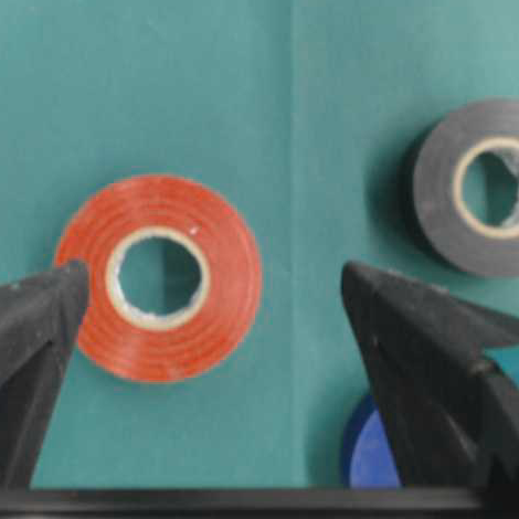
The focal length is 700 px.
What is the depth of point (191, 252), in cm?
25.4
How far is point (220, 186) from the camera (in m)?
0.273
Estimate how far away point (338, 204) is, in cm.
27.5
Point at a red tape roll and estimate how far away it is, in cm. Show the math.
Pixel: (143, 347)
Edge pixels: (134, 178), (191, 375)
Apparent span = sqrt((191 - 134)^2 + (375 - 178)^2) = 205 px
Real span: about 7.4 cm
Distance from the camera = focal length * real span / apparent span = 700 * 7.4 / 205 = 25.3 cm
